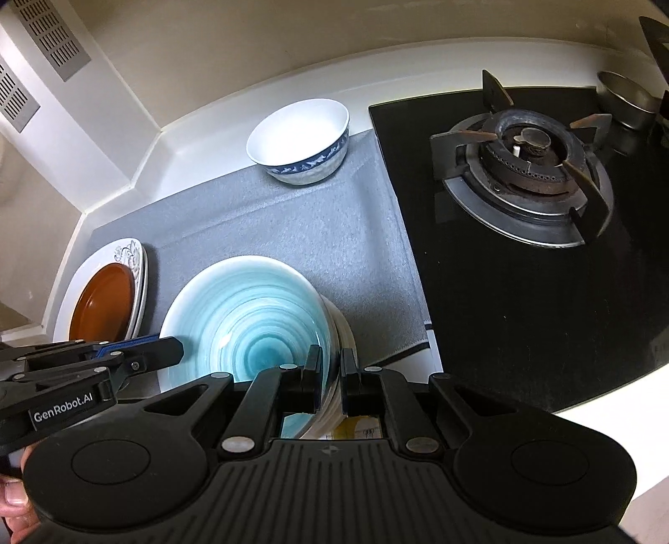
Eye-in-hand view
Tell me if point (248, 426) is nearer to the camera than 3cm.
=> No.
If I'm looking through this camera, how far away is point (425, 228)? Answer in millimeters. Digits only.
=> 271
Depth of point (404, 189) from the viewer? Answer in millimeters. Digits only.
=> 299
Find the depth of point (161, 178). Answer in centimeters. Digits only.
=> 46.6
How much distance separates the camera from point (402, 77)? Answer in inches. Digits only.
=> 16.1
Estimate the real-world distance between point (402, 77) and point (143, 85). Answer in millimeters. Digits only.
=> 435
